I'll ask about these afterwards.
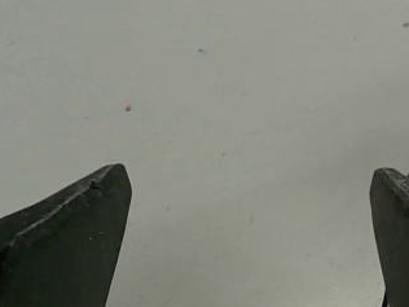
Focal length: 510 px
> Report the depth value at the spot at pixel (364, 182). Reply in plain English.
16.4 inches or so.
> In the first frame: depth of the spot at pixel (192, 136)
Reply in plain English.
That's 18.1 inches.
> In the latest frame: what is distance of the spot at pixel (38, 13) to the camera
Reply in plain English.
About 21.8 inches.
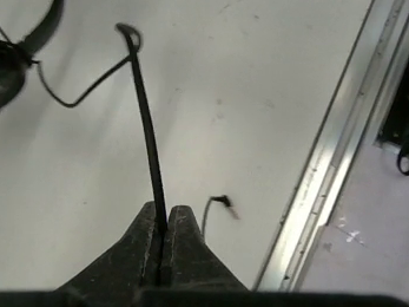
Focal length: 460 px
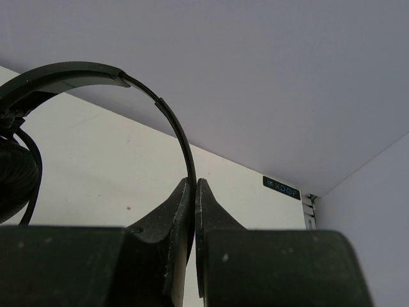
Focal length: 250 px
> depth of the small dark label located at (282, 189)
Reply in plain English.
Roughly 25.1 inches from the viewpoint.
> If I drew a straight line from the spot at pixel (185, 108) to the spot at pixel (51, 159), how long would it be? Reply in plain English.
The distance is about 11.0 inches.
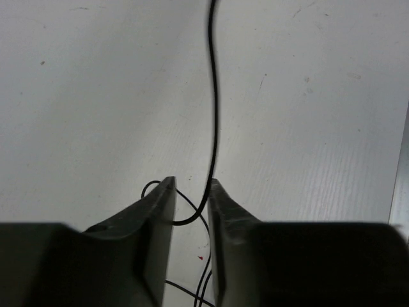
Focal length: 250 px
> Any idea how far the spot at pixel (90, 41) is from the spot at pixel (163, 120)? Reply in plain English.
It comes to 7.4 inches.
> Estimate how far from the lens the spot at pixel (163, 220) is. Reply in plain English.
4.4 inches or so.
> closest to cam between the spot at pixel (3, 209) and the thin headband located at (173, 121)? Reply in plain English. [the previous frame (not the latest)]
The nearer one is the thin headband located at (173, 121).
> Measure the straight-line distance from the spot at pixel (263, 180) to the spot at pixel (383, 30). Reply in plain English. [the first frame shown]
Looks like 8.0 inches.
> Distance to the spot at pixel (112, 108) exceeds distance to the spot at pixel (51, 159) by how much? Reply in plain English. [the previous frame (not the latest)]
I'd say 5.7 inches.
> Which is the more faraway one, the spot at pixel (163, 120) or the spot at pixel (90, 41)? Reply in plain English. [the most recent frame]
My answer is the spot at pixel (90, 41).
